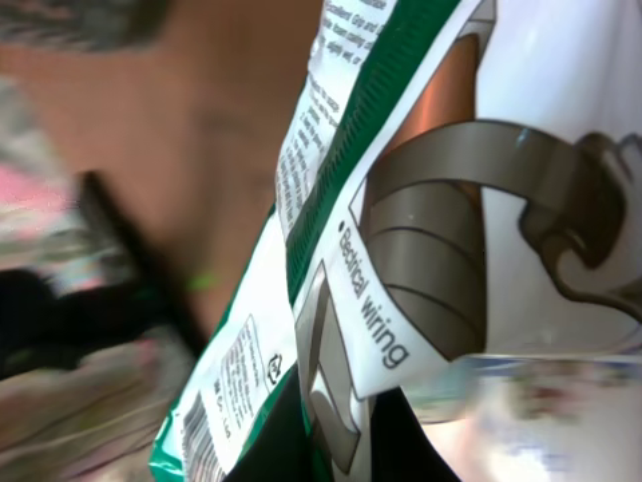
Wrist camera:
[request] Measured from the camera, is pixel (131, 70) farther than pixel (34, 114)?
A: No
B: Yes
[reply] A
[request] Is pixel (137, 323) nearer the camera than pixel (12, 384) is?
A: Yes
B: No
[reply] B
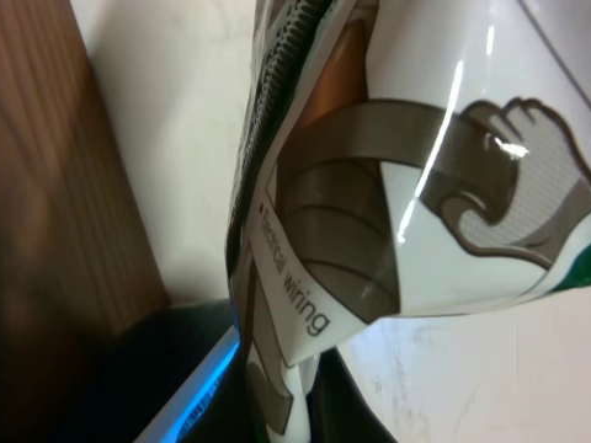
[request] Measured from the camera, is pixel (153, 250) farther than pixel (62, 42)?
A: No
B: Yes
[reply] B
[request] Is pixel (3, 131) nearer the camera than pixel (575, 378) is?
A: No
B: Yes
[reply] B
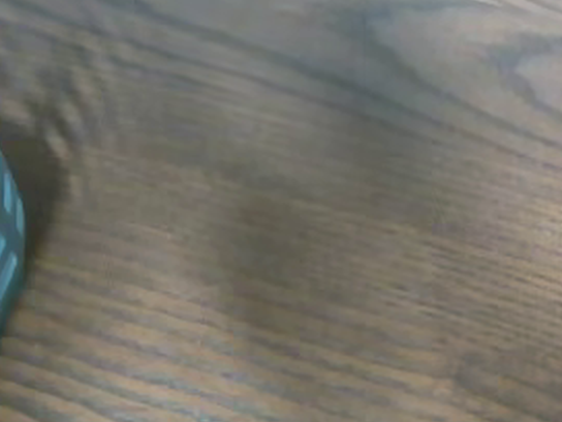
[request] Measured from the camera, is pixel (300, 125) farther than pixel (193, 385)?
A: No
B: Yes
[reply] B
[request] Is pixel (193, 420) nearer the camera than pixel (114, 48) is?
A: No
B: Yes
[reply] B
